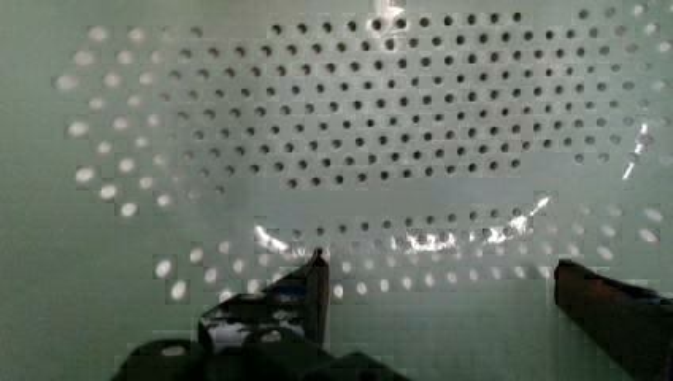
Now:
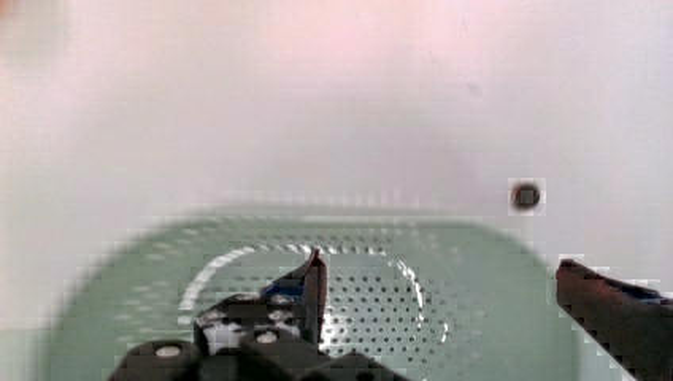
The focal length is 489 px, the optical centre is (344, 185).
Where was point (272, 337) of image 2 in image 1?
on the gripper
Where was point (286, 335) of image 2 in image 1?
on the gripper
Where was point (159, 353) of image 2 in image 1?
on the gripper
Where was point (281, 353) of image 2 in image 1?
on the gripper
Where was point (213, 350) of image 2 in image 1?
on the gripper
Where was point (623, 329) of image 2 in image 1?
on the gripper
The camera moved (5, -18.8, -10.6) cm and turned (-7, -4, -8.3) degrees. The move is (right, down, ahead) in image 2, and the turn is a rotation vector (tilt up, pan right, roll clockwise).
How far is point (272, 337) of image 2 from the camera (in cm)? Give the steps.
Match in image 1: it moves with the camera, so can't triangulate
Estimated depth ≈ 10.2 cm
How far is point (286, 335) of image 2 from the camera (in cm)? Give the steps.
Match in image 1: it moves with the camera, so can't triangulate
Estimated depth ≈ 10.4 cm
